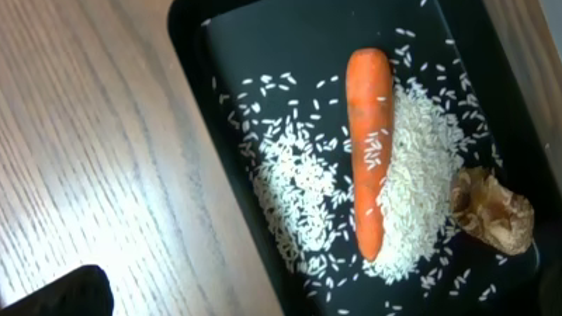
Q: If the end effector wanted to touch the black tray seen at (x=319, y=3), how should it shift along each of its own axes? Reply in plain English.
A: 0.6 centimetres to the left, 1.1 centimetres up and 24.4 centimetres forward in the hand's frame.
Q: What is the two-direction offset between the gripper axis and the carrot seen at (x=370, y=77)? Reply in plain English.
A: To center the carrot seen at (x=370, y=77) on the tool axis, the gripper moves 2.7 centimetres to the right and 2.7 centimetres down.
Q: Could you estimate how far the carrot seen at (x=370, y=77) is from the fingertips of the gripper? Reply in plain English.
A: 20.4 centimetres in a straight line.
